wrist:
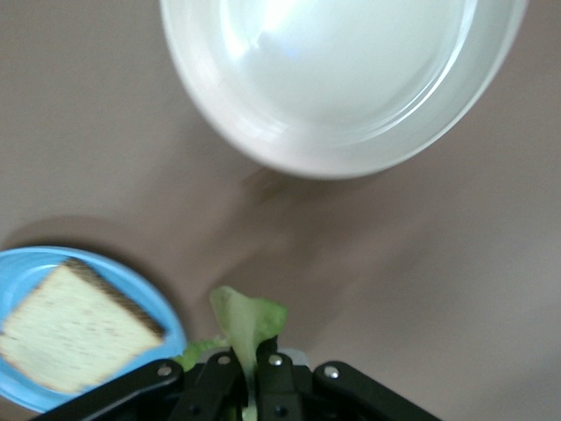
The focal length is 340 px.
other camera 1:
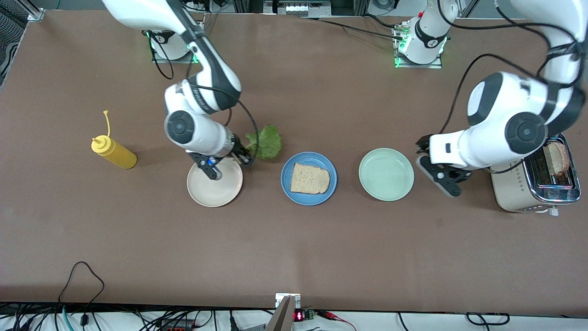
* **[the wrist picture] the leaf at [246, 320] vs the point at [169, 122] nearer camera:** The leaf at [246, 320].
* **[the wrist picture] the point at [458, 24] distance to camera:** 206 millimetres.
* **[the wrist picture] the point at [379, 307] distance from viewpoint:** 304 millimetres.
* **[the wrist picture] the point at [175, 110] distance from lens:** 232 millimetres.
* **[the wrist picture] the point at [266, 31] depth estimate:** 208 millimetres.
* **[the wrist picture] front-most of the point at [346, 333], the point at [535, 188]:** The point at [535, 188].
